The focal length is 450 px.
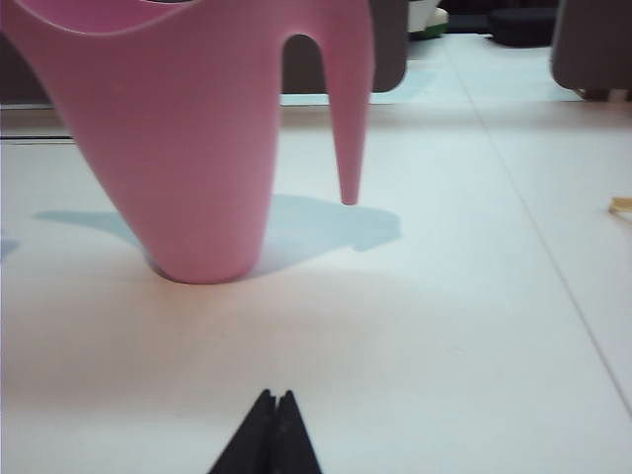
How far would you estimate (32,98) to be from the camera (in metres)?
0.74

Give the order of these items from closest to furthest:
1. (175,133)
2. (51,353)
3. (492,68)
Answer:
(175,133) < (51,353) < (492,68)

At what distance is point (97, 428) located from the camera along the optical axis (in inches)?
9.87

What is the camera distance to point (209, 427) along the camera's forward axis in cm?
24.8

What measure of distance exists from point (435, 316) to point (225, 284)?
15.9 centimetres

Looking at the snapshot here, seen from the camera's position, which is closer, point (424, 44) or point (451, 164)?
point (451, 164)

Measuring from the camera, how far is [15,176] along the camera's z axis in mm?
546

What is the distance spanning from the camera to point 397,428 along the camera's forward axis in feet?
0.79

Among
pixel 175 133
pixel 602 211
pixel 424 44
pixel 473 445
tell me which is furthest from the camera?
pixel 424 44

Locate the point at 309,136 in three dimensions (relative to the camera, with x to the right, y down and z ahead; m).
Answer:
(-0.016, -0.134, 0.608)

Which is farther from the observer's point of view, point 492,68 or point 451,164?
point 492,68

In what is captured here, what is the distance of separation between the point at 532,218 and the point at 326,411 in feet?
0.88

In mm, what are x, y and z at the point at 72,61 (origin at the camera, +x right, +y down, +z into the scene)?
(-131, -92, 237)

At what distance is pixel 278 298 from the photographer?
1.091 ft

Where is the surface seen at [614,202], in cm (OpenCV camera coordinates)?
(26.5, -3.0, 40.9)

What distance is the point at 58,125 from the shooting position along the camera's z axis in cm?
69.6

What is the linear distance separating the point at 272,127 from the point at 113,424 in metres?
0.20

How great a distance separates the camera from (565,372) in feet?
0.87

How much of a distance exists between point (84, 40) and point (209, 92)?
0.214ft

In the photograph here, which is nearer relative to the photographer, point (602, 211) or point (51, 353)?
point (51, 353)

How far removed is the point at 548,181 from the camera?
0.47 meters

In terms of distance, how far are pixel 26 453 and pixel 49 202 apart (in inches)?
12.45

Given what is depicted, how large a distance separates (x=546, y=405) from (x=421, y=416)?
0.07 metres
